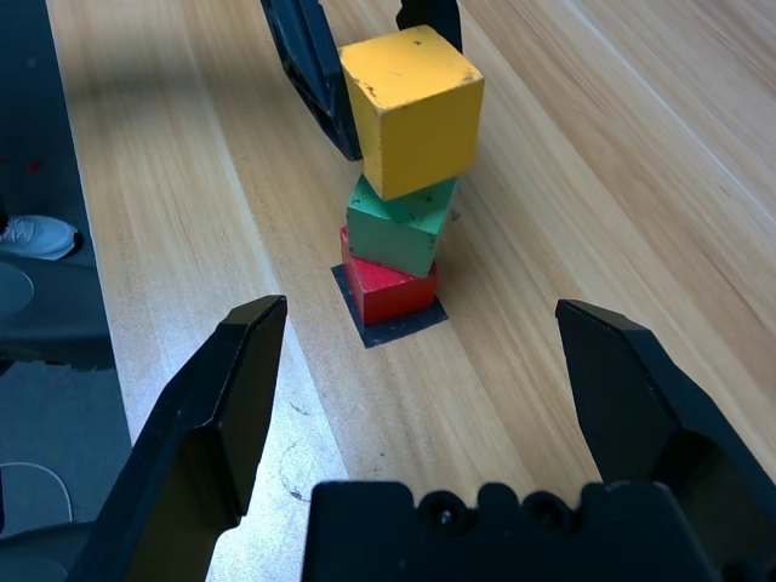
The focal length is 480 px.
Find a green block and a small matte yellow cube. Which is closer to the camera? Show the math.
Green block: at (394, 233), depth: about 20.6 cm
Small matte yellow cube: at (414, 87), depth: about 16.1 cm
Depths: 16.1 < 20.6
Answer: small matte yellow cube
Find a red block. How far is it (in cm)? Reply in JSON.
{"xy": [386, 294], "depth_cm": 23.7}
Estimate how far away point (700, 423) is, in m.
0.077
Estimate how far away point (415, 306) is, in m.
0.261
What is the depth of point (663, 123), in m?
0.337
